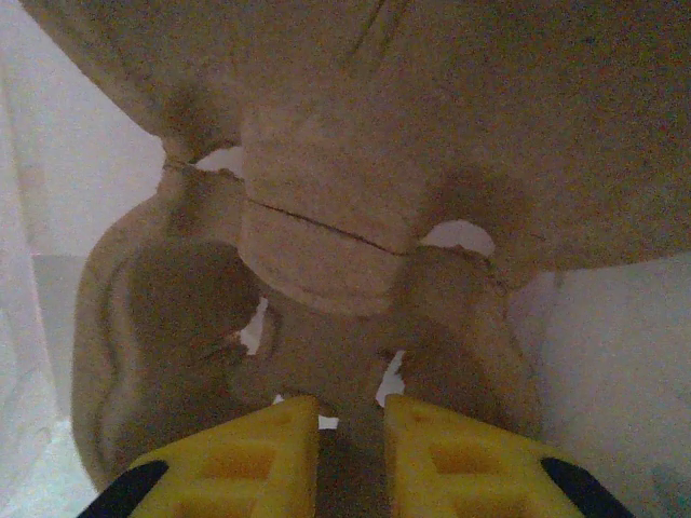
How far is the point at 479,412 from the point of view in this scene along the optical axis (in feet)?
0.317

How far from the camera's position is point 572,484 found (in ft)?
0.189

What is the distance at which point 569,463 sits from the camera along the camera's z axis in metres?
0.063

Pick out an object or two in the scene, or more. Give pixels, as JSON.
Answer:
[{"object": "brown moulded-pulp carrier", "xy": [324, 259]}]

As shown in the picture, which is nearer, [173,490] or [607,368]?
[173,490]

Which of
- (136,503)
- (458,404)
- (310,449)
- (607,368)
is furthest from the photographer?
(607,368)

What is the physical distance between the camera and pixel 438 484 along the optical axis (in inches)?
2.29

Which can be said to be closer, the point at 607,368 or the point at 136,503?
the point at 136,503

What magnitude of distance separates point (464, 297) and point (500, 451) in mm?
33

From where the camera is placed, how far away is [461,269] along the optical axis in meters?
0.092

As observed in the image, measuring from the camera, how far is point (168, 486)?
0.058 meters

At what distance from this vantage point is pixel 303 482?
6.7cm

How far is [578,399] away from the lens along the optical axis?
16.3cm

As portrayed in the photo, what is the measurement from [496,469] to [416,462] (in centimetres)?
1.4

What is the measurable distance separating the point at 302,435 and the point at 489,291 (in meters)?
0.049

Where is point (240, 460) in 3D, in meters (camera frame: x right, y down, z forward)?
(-0.019, 0.035, 0.071)

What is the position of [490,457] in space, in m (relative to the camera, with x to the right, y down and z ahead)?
(0.023, 0.033, 0.069)
